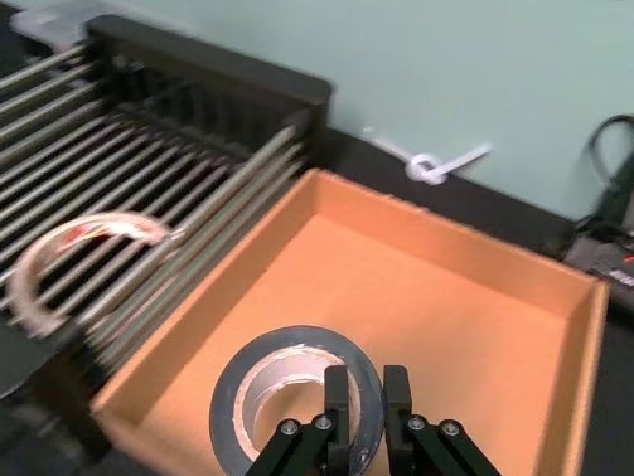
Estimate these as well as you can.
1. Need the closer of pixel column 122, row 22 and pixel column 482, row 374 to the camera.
Looks like pixel column 482, row 374.
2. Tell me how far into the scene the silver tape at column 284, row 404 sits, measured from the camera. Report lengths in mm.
I'd estimate 267 millimetres.
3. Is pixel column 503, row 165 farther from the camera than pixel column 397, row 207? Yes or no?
yes
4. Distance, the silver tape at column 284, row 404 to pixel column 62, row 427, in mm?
That's roughly 104 millimetres.
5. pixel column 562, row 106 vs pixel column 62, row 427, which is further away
My answer is pixel column 562, row 106.
